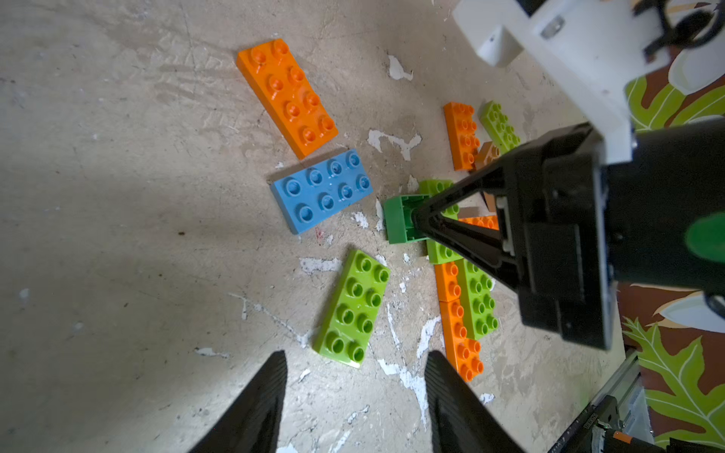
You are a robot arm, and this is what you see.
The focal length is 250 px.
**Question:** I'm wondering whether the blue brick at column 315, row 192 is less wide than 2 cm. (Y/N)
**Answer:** N

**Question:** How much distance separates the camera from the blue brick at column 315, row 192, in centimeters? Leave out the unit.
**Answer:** 15.7

